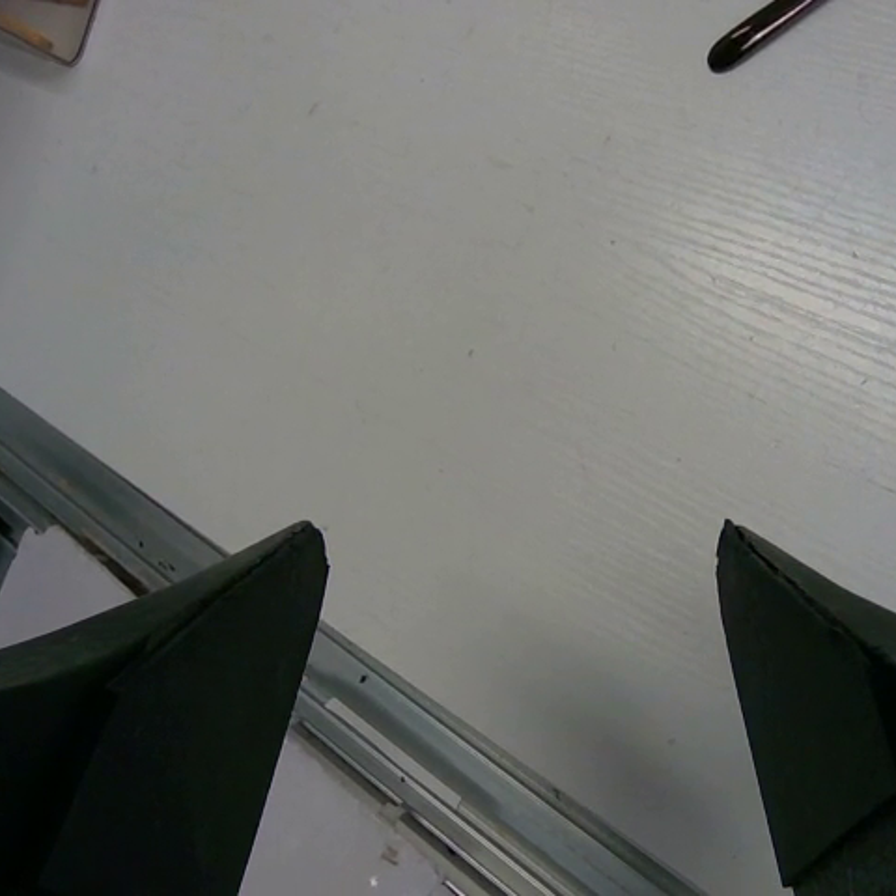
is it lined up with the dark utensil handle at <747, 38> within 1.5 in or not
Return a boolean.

False

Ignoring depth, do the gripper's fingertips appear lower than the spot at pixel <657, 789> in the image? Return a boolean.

False.

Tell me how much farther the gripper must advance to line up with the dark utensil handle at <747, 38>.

Something like 20 cm.

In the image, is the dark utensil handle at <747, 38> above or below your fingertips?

The dark utensil handle at <747, 38> appears above the fingertips in the image.

